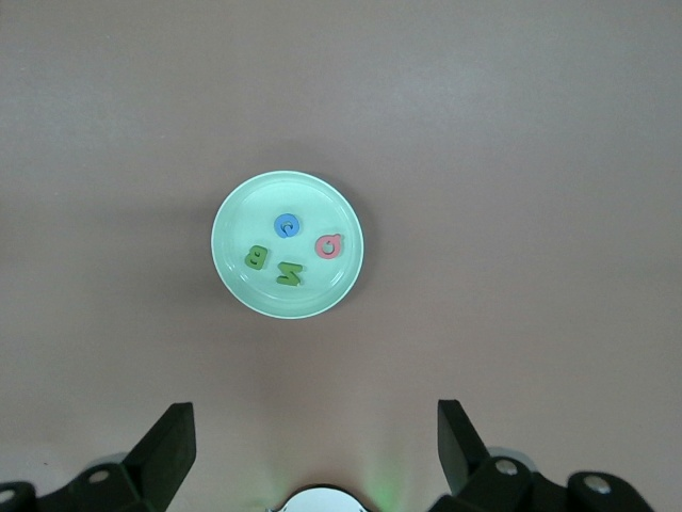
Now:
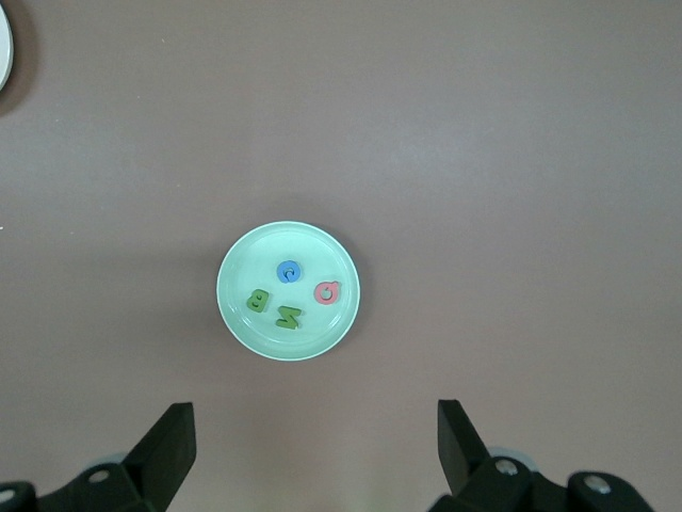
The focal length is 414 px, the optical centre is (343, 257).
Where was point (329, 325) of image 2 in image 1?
[333, 281]
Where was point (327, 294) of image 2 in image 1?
[329, 248]
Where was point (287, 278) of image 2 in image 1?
[285, 233]
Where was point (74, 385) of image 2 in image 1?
[79, 348]
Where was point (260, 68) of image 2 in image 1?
out of view
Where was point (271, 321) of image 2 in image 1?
[271, 278]
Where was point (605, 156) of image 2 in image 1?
[641, 79]
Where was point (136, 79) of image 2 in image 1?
[104, 15]
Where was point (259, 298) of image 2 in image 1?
[257, 254]
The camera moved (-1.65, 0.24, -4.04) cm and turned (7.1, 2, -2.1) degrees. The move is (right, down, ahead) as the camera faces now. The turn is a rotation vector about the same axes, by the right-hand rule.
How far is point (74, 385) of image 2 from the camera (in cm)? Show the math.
In image 1: (79, 348)
Lens distortion: small
With the camera's turn undone = (79, 348) rotated by (-7.1, -2, 2.1) degrees = (44, 396)
Shift in x = 44 - 74 = -30 px
Pixels from centre = 44 - 343 = -299 px
Depth = (focal length * move right - pixels from centre * move ahead) / shift = (414 * (-1.65) - (-299) * (-4.04)) / (-30) = (-683.1 - 1207.96) / (-30) = -1891.06 / (-30) = 63.0 cm
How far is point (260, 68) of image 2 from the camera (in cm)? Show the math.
In image 1: out of view, so can't triangulate
Depth ~ 55.6 cm
